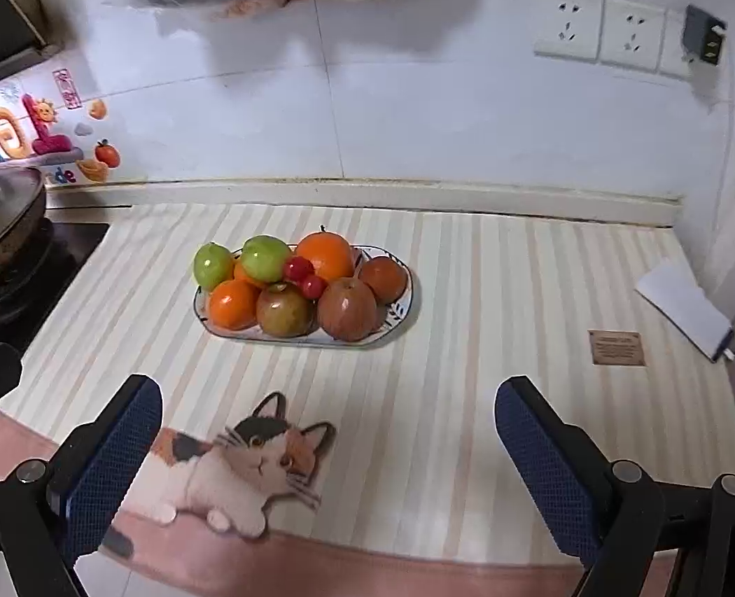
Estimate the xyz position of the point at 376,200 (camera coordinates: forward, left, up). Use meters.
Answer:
(0.647, -0.014, 0.148)

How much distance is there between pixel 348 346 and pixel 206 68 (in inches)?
16.76

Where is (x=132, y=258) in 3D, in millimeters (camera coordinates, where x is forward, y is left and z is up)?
(630, 381, 59)

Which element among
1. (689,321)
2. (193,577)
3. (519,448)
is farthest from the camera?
(689,321)

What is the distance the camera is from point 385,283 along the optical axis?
0.490m

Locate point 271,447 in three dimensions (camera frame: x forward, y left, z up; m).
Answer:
(0.422, 0.095, -0.155)

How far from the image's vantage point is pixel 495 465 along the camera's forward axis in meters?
0.392

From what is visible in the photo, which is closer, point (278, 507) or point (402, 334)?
point (278, 507)

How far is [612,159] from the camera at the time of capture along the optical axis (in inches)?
20.75

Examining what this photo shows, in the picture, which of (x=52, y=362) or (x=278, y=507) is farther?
(x=52, y=362)

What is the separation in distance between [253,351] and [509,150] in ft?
1.414

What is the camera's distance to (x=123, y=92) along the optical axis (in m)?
0.551

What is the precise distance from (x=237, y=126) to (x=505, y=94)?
38.6 cm

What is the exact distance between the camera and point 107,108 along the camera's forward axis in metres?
0.577

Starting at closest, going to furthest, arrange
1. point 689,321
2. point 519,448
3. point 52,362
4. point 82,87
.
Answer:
point 519,448
point 689,321
point 52,362
point 82,87

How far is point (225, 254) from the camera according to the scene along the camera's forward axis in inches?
20.55

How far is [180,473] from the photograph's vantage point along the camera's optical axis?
0.402m

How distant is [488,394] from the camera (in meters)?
0.444

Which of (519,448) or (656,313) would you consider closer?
(519,448)

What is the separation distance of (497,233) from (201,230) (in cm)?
45.7

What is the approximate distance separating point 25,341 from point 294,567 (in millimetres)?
530

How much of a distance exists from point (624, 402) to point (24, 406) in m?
0.758

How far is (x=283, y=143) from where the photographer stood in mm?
603
